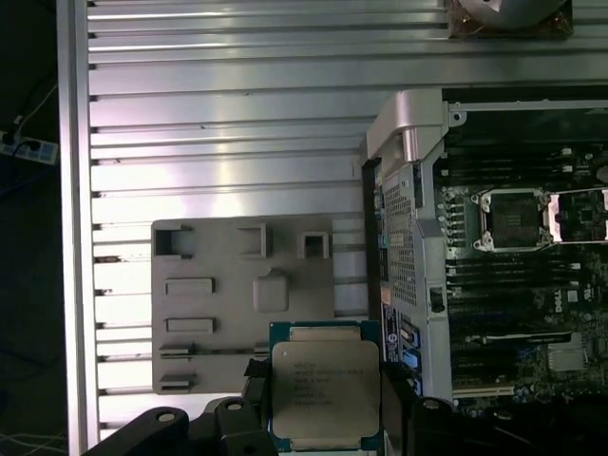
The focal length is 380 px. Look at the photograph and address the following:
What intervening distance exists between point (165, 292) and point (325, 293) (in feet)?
0.616

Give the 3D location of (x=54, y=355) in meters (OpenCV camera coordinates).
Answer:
(-0.840, 0.415, 1.251)

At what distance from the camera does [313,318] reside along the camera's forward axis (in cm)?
45.4

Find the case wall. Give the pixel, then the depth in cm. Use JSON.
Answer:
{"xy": [408, 189], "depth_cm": 32.6}

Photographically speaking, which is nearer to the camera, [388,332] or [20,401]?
[388,332]

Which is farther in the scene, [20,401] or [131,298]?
[20,401]

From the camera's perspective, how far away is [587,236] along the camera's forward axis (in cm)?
45.4

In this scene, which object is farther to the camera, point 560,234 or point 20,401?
point 20,401

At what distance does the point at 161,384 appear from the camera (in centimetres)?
42.2

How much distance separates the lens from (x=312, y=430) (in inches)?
5.62

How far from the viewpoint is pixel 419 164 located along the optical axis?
12.36 inches

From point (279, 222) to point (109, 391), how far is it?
291mm

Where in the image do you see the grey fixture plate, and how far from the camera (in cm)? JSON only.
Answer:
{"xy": [208, 314], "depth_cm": 44.8}

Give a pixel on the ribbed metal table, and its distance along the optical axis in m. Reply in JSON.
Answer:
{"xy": [218, 104], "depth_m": 0.465}

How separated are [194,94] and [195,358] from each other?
32.2cm

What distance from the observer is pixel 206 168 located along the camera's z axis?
46.2 centimetres

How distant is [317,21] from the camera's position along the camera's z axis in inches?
18.59

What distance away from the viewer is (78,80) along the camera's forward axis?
1.502ft

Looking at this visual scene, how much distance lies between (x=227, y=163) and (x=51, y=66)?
4.064ft

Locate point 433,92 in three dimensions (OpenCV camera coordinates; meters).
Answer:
(0.104, -0.112, 0.298)

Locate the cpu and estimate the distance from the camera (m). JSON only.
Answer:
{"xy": [326, 389], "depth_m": 0.143}
